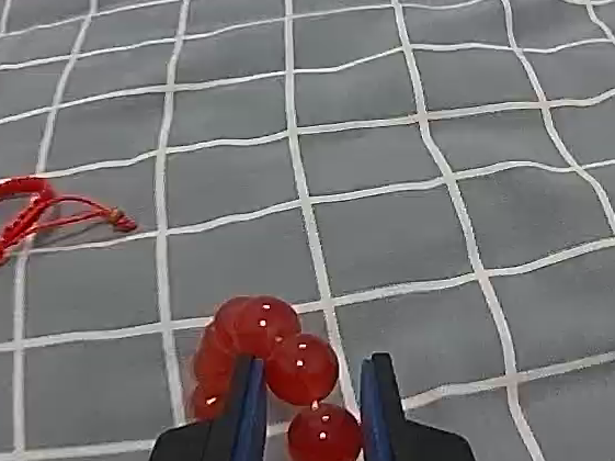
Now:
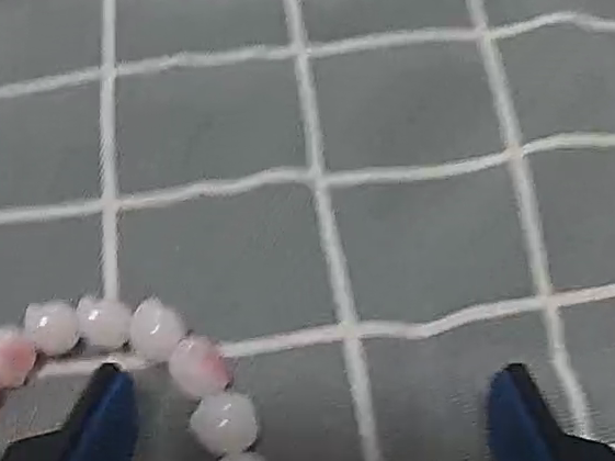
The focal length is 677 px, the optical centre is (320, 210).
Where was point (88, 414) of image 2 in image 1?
on the gripper
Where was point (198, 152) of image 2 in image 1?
out of view
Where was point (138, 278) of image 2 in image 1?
out of view
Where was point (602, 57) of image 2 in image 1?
out of view
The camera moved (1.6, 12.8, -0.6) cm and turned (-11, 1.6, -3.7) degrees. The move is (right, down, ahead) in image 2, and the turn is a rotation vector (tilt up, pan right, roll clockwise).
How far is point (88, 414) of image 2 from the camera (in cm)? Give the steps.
Same point in image 1: it moves with the camera, so can't triangulate
Depth by eye ≈ 9.6 cm
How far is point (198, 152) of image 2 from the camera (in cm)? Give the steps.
Same point in image 1: out of view, so can't triangulate
Depth by eye ≈ 15.3 cm
